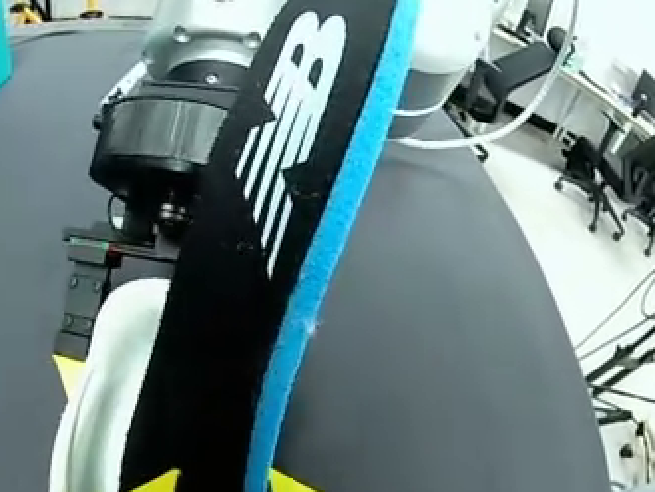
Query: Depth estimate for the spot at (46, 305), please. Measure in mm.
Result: Approximately 237 mm.
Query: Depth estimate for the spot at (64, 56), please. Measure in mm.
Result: Approximately 515 mm.
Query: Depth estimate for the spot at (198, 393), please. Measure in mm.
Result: Approximately 97 mm.
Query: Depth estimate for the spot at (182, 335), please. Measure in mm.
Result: Approximately 108 mm.
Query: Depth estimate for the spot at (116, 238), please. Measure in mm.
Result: Approximately 196 mm.
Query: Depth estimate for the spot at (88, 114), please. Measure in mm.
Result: Approximately 409 mm.
